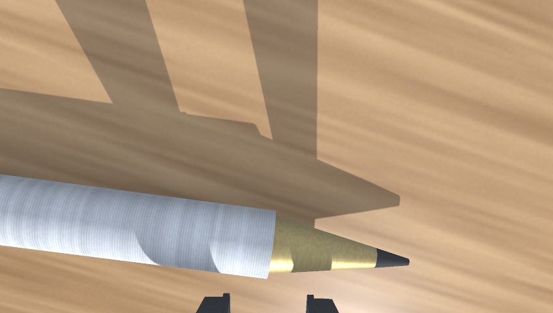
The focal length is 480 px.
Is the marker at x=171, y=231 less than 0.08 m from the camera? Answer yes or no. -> No.
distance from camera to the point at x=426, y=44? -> Roughly 0.099 m.
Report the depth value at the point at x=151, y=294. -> Roughly 0.130 m.
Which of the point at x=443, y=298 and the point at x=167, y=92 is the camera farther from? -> The point at x=443, y=298.
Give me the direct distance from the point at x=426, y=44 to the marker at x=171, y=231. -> Roughly 0.066 m.
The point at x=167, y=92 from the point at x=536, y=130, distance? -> Roughly 0.082 m.
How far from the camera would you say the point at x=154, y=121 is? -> Roughly 0.108 m.
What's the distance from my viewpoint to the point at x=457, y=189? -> Roughly 0.114 m.
